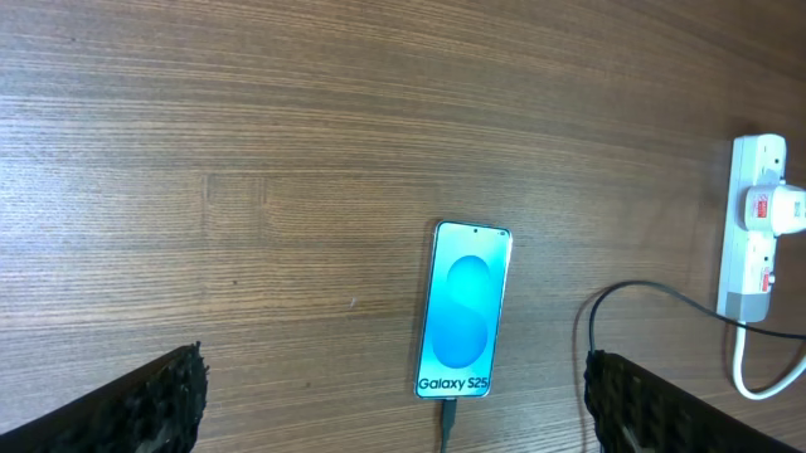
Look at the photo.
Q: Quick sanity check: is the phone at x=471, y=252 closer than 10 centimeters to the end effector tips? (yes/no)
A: No.
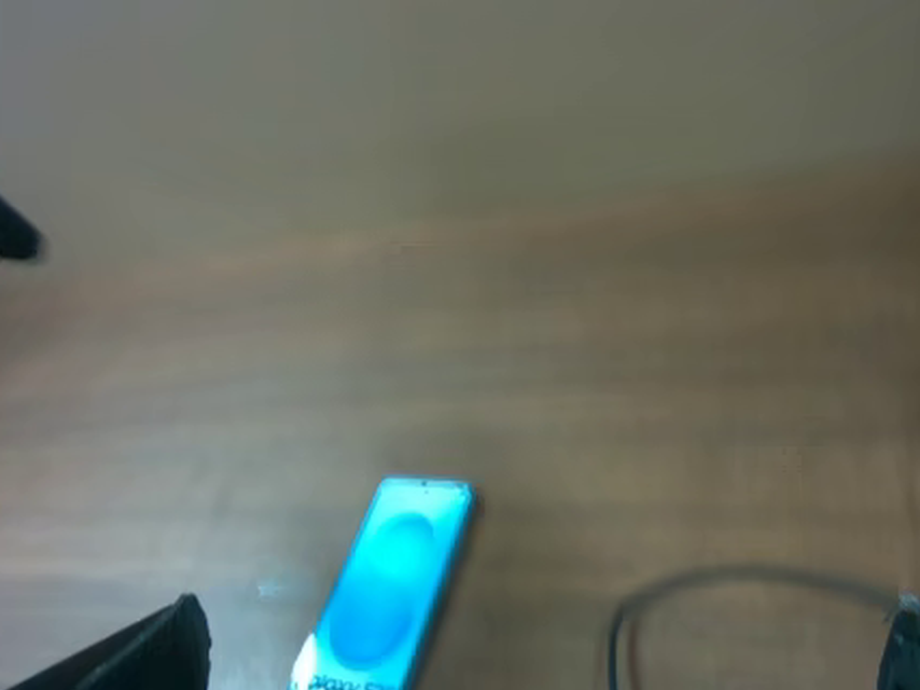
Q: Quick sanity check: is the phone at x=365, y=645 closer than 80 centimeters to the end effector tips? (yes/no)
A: Yes.
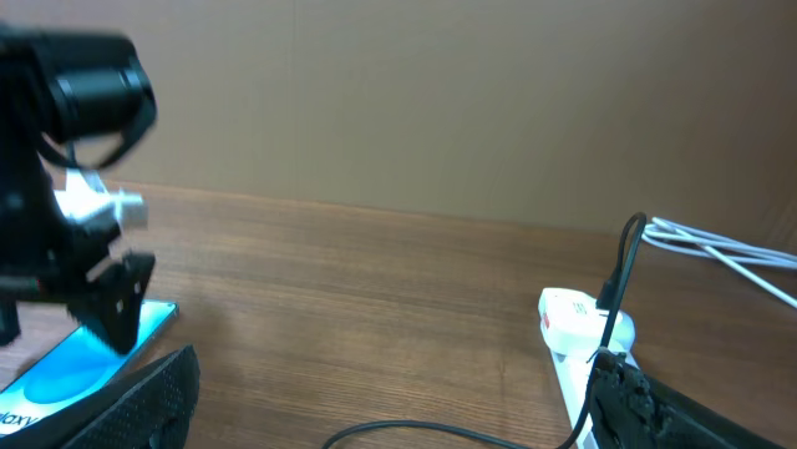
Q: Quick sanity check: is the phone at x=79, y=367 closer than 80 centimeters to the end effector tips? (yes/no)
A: Yes.
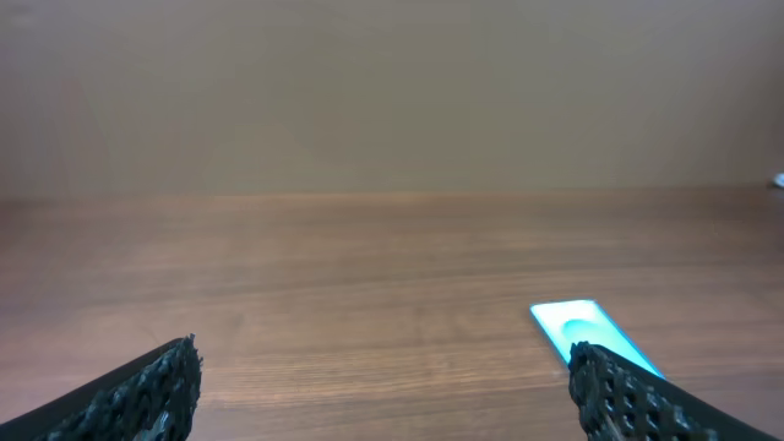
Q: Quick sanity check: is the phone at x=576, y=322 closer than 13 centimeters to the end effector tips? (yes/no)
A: No.
